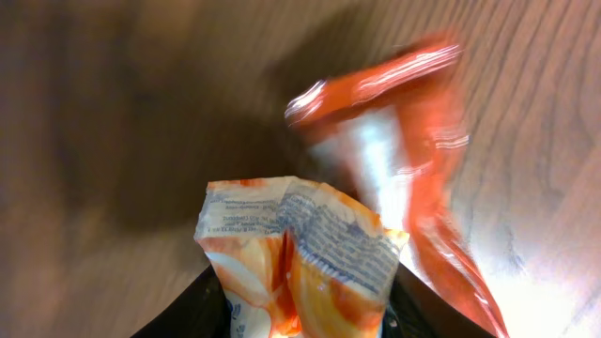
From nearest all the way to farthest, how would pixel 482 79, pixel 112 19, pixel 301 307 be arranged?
pixel 301 307, pixel 112 19, pixel 482 79

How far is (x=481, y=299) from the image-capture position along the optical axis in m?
0.14

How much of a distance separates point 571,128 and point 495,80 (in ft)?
0.15

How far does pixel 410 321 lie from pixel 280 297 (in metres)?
0.03

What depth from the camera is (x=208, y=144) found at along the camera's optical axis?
119mm

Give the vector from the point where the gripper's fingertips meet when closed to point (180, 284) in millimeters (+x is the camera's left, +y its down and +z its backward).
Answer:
(48, 14, -31)

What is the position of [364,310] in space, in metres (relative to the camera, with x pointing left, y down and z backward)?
(-0.015, 0.032, -0.067)

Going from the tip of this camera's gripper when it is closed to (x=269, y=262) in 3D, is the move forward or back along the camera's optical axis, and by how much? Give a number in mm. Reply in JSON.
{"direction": "back", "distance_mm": 22}

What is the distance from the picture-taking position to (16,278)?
0.12m

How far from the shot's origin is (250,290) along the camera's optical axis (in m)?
0.07

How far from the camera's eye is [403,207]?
5.21 inches

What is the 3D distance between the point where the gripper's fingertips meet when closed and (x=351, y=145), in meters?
0.06

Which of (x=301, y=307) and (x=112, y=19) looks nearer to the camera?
(x=301, y=307)

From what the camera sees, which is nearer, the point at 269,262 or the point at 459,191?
the point at 269,262

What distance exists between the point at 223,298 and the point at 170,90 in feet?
0.25

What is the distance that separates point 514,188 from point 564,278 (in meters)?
0.06

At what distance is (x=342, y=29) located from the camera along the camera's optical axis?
0.391ft

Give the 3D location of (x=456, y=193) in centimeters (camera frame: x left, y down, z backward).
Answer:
(-7.1, 1.2, -13.6)

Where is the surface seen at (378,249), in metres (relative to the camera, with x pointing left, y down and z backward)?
(-0.020, 0.020, -0.074)

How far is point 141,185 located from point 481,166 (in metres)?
0.14

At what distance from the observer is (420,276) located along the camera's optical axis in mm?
137

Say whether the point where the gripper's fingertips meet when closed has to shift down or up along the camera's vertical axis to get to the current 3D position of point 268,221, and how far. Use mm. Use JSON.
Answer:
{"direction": "up", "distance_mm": 22}

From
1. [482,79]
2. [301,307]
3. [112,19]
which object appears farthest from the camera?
[482,79]

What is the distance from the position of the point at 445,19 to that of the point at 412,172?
6.4 centimetres

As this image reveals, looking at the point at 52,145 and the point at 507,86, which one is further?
the point at 507,86

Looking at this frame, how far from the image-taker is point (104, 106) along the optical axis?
0.11m

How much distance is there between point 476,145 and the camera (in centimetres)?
13.4
